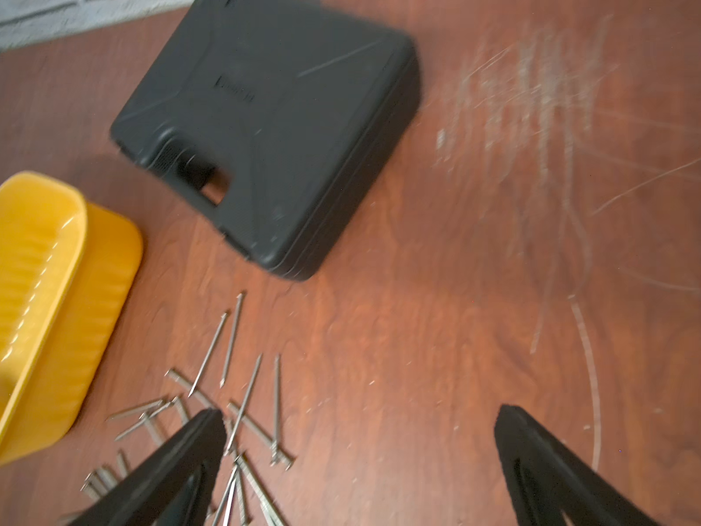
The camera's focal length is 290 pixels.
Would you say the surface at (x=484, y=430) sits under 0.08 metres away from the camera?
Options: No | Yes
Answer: No
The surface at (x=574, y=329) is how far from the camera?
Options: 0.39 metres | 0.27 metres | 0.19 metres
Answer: 0.19 metres
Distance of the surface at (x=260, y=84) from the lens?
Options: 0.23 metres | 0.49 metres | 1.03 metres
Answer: 0.23 metres
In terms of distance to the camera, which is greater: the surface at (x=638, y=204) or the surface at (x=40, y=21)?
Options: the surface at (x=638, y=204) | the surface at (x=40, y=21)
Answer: the surface at (x=40, y=21)
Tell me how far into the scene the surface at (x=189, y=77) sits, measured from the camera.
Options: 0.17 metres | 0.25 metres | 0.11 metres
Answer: 0.25 metres
